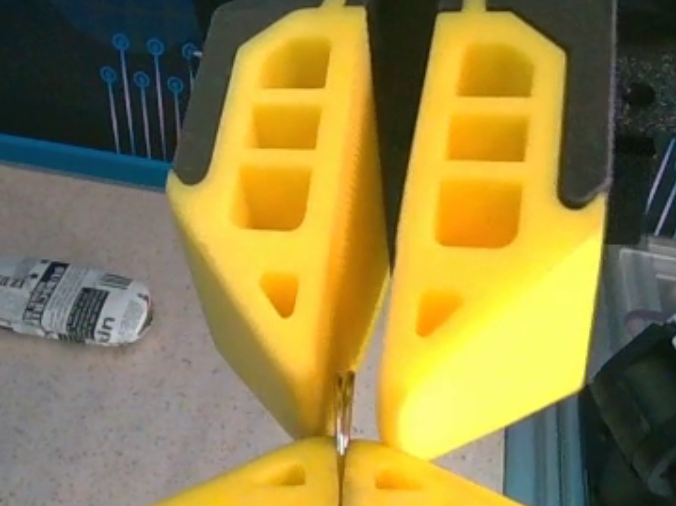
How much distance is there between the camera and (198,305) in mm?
630

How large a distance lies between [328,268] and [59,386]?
520 millimetres

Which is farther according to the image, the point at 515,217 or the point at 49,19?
the point at 49,19

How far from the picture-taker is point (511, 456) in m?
0.537

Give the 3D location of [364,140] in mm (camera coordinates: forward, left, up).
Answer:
(106, -4, 17)

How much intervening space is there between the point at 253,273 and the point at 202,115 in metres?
0.028

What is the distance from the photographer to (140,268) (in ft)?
2.164

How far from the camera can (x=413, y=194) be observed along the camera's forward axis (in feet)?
0.310

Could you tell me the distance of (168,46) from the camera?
70.8 cm

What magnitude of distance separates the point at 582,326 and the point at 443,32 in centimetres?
4.6

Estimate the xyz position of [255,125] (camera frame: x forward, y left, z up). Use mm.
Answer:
(105, 12, 19)

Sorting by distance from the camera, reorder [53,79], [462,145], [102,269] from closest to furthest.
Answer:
[462,145] → [102,269] → [53,79]

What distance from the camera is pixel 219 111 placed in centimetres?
10.6

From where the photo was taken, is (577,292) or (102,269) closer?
(577,292)

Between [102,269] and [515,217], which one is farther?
[102,269]

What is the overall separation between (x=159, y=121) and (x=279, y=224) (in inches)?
27.69

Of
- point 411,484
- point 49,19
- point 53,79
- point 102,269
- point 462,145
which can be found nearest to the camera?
point 411,484

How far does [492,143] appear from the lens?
0.100 meters

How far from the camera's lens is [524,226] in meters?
0.089

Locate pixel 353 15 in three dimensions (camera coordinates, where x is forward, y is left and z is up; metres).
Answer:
(0.110, -0.002, 0.036)

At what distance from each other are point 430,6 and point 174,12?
61.0 cm

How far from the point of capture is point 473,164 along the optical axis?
3.74 inches

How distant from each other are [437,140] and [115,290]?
52.3 centimetres
